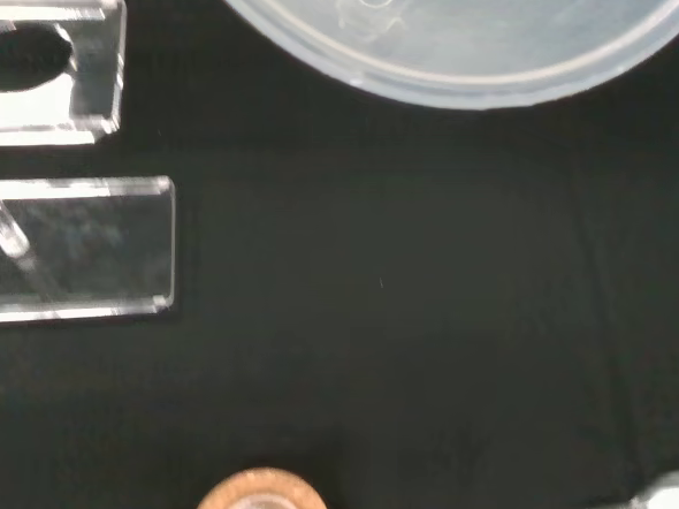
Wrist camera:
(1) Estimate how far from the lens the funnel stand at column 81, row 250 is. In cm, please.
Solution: 47.1 cm or so.
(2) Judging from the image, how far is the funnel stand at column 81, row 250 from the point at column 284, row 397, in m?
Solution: Looks like 0.168 m.
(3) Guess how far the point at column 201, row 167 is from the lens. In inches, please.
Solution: Estimated at 20.1 in.
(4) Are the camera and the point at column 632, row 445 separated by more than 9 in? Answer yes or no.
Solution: Yes.
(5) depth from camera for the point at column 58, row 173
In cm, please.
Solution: Close to 49.7 cm.
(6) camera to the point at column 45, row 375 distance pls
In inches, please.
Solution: About 17.1 in from the camera.
